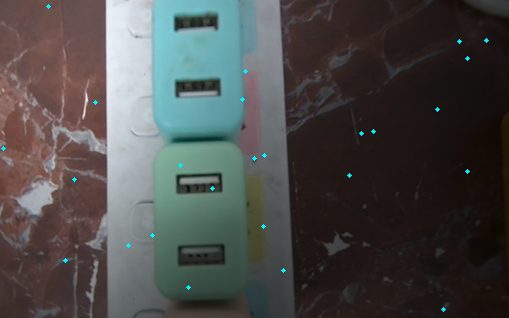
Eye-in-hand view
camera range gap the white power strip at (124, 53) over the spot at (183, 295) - 0.057 metres
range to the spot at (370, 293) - 0.160 metres
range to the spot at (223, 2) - 0.090 metres
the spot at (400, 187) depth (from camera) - 0.171 metres
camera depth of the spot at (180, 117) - 0.081 metres
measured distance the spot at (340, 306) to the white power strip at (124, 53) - 0.155 metres
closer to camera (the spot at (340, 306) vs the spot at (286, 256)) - The spot at (286, 256)
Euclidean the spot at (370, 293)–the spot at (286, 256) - 0.061 metres
